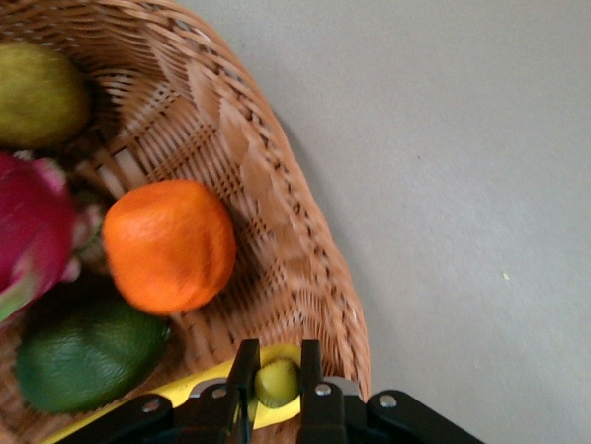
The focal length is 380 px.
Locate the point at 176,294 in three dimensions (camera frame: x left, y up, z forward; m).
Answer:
(0.062, -0.038, 0.200)

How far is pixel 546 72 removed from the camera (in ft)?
0.75

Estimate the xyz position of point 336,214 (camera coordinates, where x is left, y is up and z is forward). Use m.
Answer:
(-0.028, 0.005, 0.256)

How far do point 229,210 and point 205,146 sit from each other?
0.04m

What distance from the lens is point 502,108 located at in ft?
0.77

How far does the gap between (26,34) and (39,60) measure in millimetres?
25

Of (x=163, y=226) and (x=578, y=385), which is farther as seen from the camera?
(x=578, y=385)

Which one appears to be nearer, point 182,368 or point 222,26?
point 222,26

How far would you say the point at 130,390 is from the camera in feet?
0.79

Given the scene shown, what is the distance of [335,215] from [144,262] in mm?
123

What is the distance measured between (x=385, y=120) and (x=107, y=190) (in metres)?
0.19

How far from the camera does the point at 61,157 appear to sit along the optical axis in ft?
0.82

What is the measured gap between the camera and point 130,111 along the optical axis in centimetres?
24.4

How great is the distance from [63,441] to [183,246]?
106 millimetres

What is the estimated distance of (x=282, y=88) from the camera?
24.5 centimetres

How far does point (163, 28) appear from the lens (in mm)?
187

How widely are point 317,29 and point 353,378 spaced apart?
208 millimetres

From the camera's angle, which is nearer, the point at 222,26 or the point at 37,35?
the point at 37,35

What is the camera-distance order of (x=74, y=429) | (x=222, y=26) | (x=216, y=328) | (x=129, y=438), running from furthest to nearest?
(x=216, y=328), (x=222, y=26), (x=74, y=429), (x=129, y=438)

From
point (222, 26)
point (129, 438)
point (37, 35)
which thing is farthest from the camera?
point (222, 26)

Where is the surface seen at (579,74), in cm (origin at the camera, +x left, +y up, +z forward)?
(-17.4, 9.0, 22.7)

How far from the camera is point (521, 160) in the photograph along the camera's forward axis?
0.24 meters

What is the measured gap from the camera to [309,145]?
250mm
